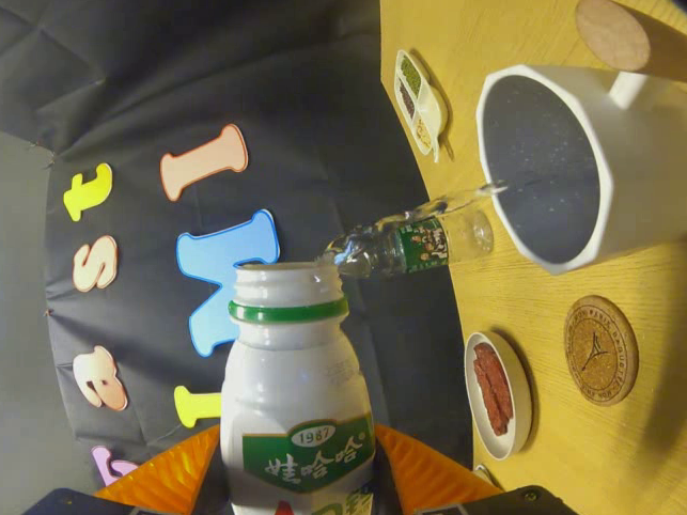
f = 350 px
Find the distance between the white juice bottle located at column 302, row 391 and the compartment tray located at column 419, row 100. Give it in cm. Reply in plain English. That's roughly 57.3 cm.
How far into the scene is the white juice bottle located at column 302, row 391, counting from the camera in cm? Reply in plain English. 9.1 cm.
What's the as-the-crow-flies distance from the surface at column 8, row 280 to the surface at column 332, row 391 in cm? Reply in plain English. I'd say 148.3 cm.
